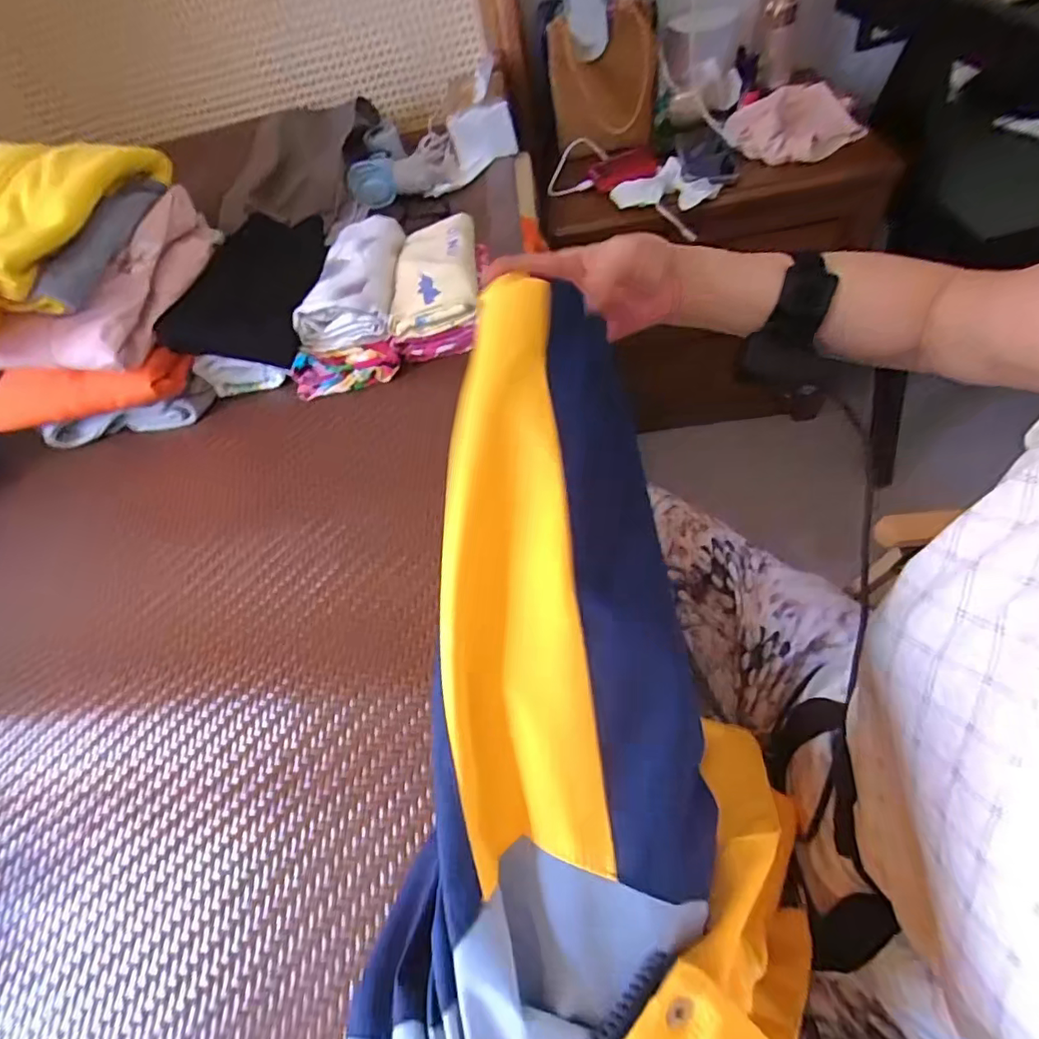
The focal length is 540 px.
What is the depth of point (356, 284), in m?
0.603
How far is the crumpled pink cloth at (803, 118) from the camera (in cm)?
78.5
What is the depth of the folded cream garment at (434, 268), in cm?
61.7
